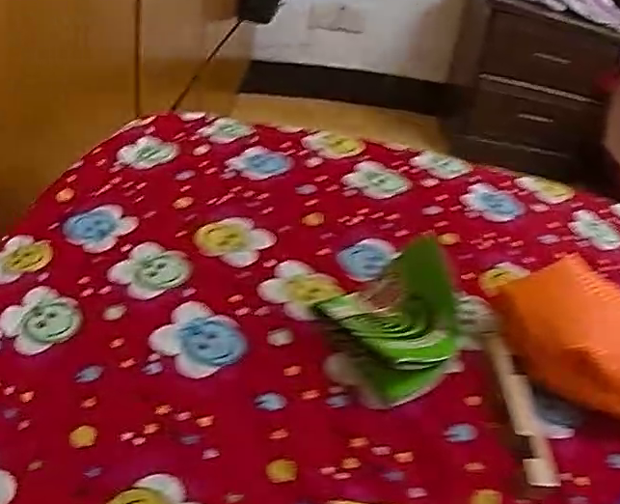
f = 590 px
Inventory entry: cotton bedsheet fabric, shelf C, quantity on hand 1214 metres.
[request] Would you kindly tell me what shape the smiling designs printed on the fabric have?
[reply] They are shaped like flowers with rounded petals and circular centres.
[request] Could you estimate how far pixel column 520, row 404 is from the camera? Answer in centimetres. Reply in plain English.
[reply] It's 21.3 centimeters away.
[request] what is distance of pixel column 570, row 436 to the camera
Answer in centimetres. Reply in plain English.
[reply] It's 21.3 centimeters away.
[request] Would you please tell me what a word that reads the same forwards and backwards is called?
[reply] Such a word is called a palindrome.
[request] Can you tell how far the red flowered cloth @ column 40, row 430 is from the camera? Answer in centimetres. Reply in plain English.
[reply] I'd say 19.6 centimeters.
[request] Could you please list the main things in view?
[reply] A patterned red cloth, a folded green item, an orange item, a light-coloured stick-like object, dark drawers and a wooden panel.
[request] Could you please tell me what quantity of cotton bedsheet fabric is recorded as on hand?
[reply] The recorded quantity on hand is 1214 metres.
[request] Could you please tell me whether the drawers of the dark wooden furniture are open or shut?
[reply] The drawers that can be seen are shut.
